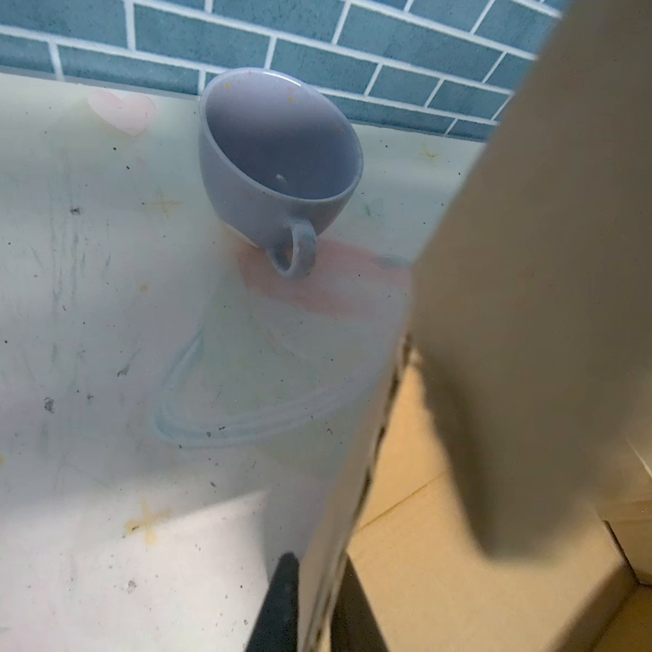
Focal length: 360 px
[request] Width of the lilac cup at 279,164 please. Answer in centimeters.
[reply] Best guess: 10.2 cm.
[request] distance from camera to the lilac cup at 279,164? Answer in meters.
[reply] 0.322 m, roughly.
